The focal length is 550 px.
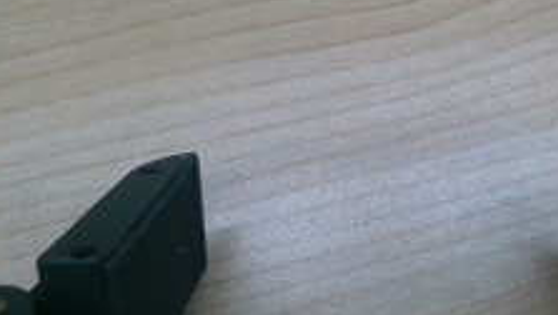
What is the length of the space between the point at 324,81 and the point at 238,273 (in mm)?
50

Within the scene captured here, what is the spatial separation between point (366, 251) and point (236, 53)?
59 millimetres

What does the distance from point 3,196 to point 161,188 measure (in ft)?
0.192

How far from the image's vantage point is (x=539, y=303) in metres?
0.101

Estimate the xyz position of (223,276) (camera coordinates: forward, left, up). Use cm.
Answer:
(11.0, 1.1, -2.4)

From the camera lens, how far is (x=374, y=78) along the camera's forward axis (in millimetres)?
129

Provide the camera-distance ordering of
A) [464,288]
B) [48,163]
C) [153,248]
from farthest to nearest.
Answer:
1. [48,163]
2. [464,288]
3. [153,248]

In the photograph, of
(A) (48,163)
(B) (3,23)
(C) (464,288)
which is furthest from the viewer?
(B) (3,23)

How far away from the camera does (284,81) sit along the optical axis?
0.429ft

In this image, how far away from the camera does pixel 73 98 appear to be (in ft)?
0.436

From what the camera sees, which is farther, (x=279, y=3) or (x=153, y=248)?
(x=279, y=3)

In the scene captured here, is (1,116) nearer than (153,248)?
No

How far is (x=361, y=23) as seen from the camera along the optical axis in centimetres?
13.7

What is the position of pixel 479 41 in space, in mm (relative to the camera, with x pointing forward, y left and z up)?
(132, -50, 29)

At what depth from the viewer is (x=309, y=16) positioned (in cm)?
13.9

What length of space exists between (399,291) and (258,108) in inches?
2.05

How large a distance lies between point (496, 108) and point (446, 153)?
0.018 meters

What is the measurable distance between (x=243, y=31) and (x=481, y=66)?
2.35 inches

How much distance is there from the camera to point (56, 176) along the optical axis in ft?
0.406

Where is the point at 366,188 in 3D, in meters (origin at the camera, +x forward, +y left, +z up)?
(0.116, -0.019, -0.007)

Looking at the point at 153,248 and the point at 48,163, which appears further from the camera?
the point at 48,163

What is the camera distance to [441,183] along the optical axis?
0.377 feet

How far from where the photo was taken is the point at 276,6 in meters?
0.142
